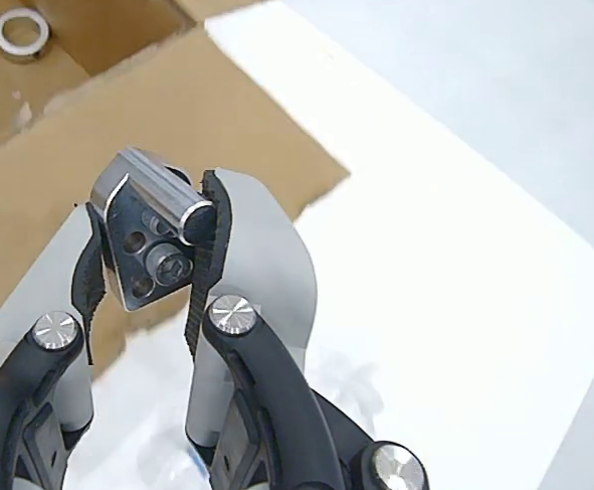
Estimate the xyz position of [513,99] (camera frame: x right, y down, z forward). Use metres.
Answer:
(0.600, -0.415, 1.517)

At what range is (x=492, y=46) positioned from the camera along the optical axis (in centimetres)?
156.5

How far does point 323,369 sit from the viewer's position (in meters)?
0.42

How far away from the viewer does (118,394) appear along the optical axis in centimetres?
35.7

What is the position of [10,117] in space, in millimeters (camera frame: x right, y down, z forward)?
(-257, -113, 382)

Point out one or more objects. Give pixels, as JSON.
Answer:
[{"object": "open box", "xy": [168, 106]}, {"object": "pale ring", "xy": [22, 35]}, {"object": "white table", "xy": [450, 248]}, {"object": "shiny metal block", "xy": [143, 260]}]

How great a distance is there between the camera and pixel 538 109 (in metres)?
1.54

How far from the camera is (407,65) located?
143.5 centimetres

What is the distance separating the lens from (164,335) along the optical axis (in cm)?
38.3

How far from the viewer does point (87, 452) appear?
1.111 feet

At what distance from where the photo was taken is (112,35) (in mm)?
349
